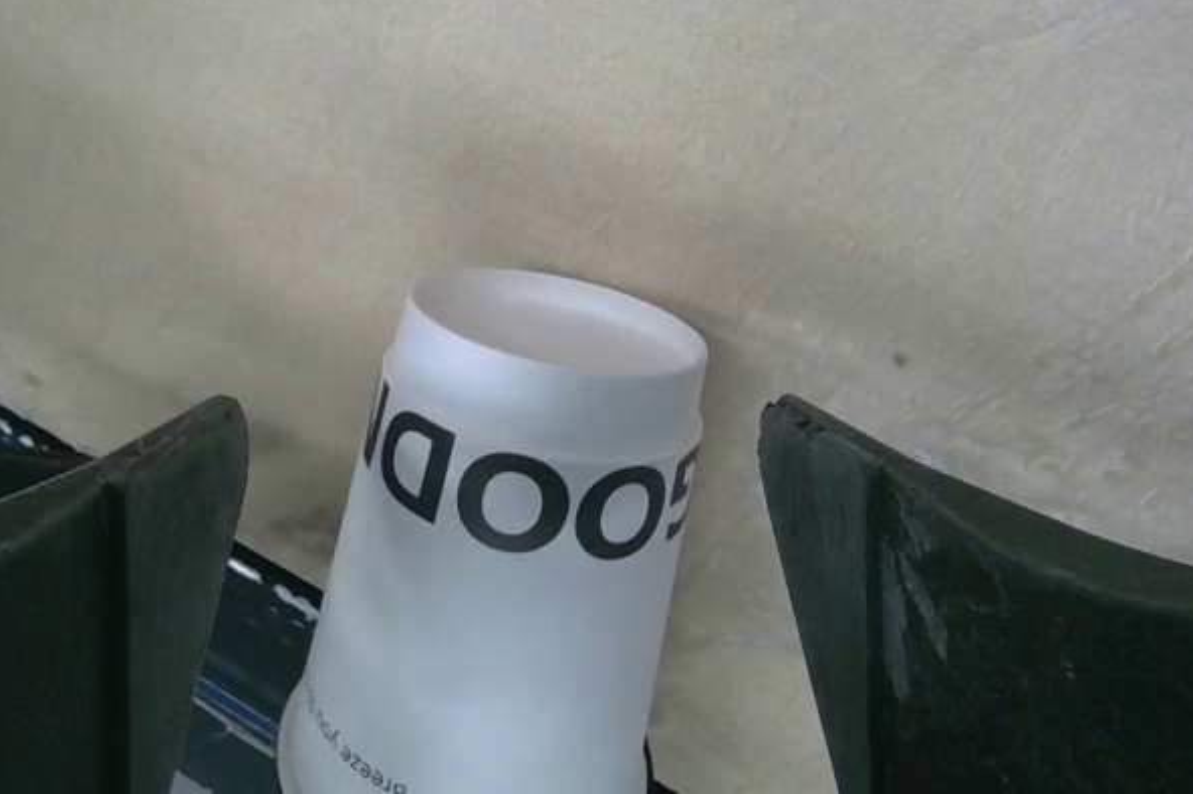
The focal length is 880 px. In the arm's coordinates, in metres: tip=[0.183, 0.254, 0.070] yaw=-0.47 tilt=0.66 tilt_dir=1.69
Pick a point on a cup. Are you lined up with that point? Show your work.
Cup: pixel (474, 688)
Where the gripper would land if lowered straight down: (502, 413)
Offset right in the picture ≈ -0.001 m
Offset up in the picture ≈ -0.051 m
Picture right, in the arm's axes = (cos(yaw), sin(yaw)) = (cos(-0.47), sin(-0.47)) = (0.892, -0.453)
Picture up, in the arm's axes = (-sin(yaw), cos(yaw)) = (0.453, 0.892)
Move = offset right × picture right + offset up × picture up = -0.001 × (0.892, -0.453) + (-0.051) × (0.453, 0.892) = (-0.024, -0.045) m
Goal = tip + move = (0.183, 0.254) + (-0.024, -0.045) = (0.159, 0.209) m
Distance to move = √((-0.024)² + (-0.045)²) = 0.051 m
Lined up (within 0.02 m)? 0.051 ≥ 0.02, so no
